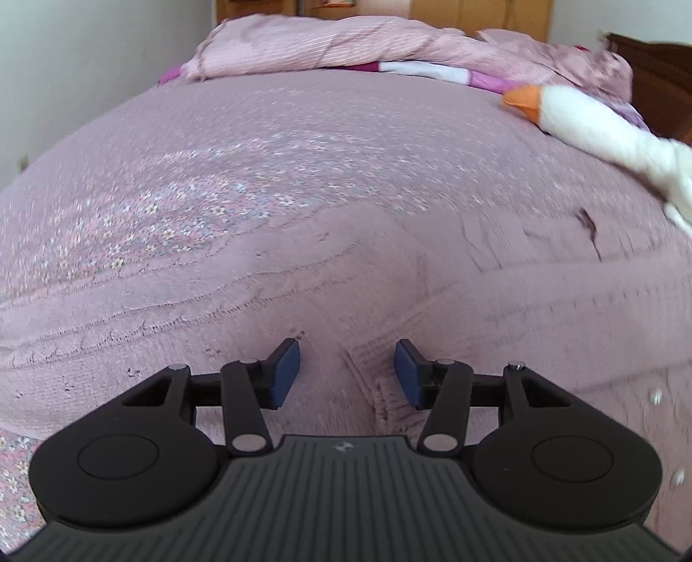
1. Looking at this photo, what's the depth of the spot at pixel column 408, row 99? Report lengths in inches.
23.2
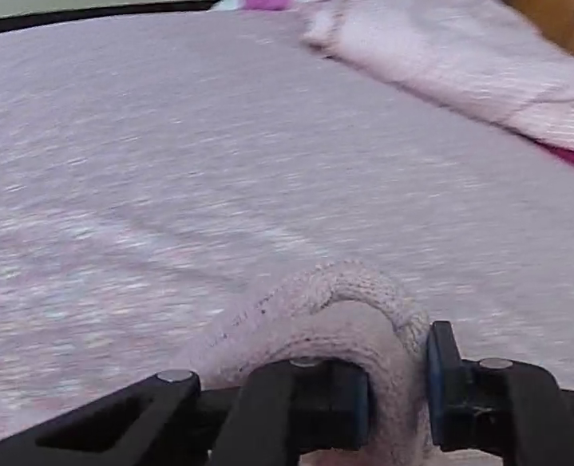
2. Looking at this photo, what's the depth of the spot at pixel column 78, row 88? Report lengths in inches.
24.3
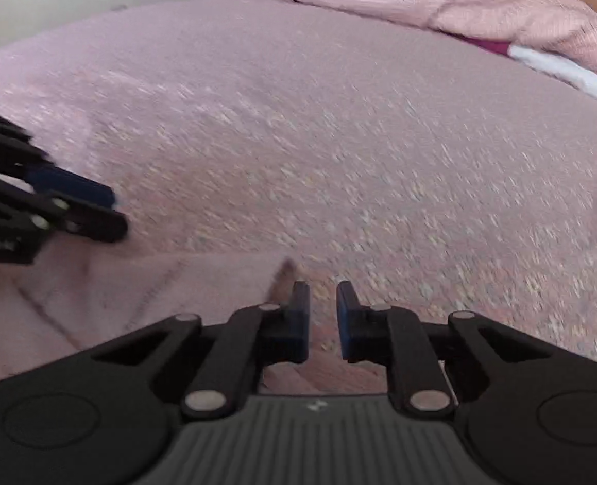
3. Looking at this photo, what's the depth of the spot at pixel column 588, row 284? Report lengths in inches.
8.7
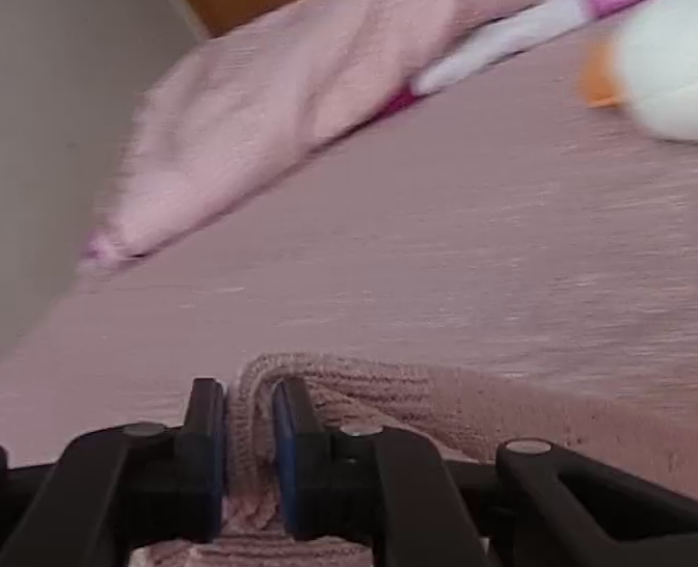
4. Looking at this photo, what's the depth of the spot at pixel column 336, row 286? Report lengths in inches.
31.4
